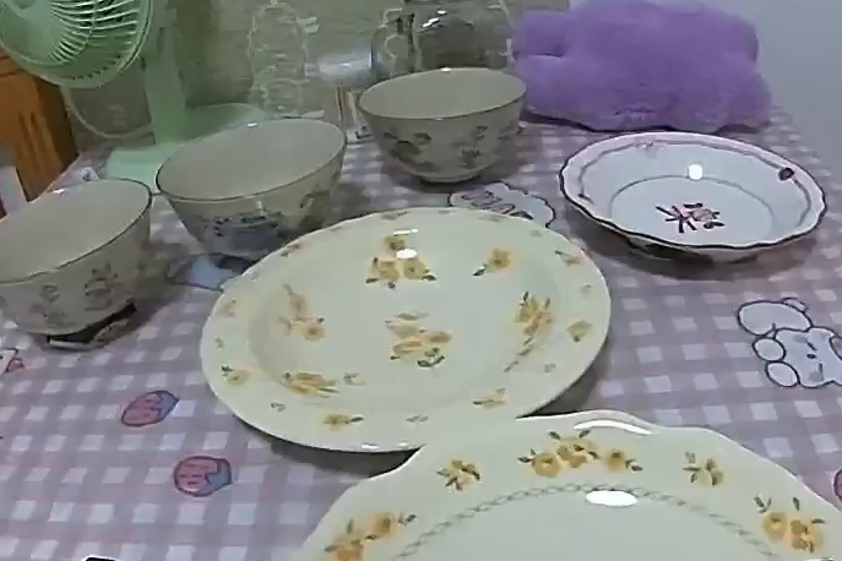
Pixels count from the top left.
**Is the purple plush more or less of a hazard to an arm working on the left side of the view than to one on the right?**
less

**Suppose the photo fades out column by column, beginning on the left. Is the purple plush gone before the middle of the picture?**
no

